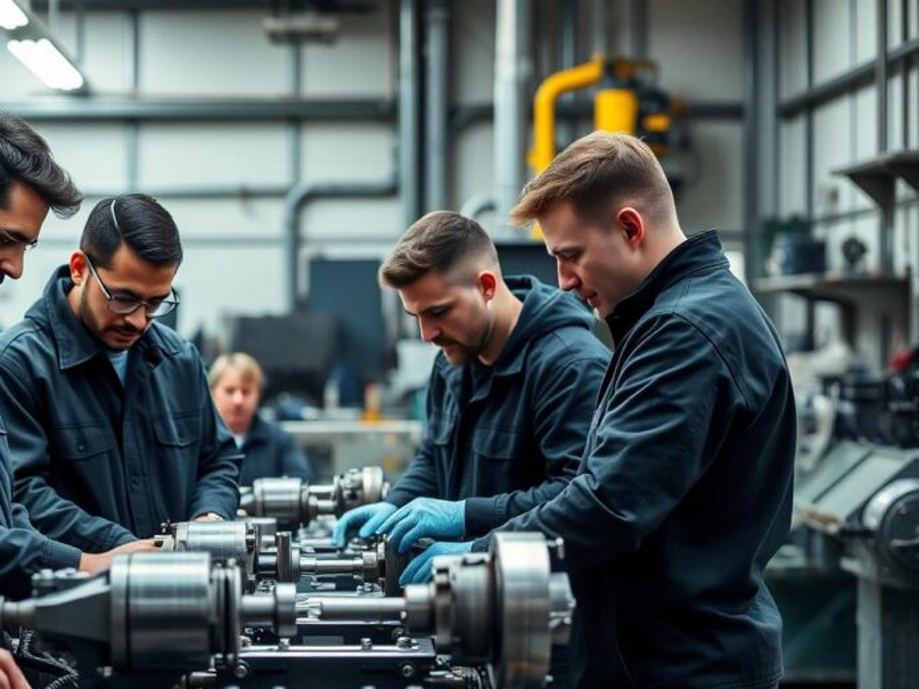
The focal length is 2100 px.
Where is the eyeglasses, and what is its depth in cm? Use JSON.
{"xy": [132, 300], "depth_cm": 329.3}
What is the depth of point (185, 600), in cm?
223.7
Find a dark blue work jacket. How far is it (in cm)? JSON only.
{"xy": [680, 501], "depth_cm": 270.2}
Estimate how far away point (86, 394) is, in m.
3.383
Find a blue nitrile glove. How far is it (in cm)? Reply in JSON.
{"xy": [420, 523], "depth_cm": 304.9}
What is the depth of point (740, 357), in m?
2.674
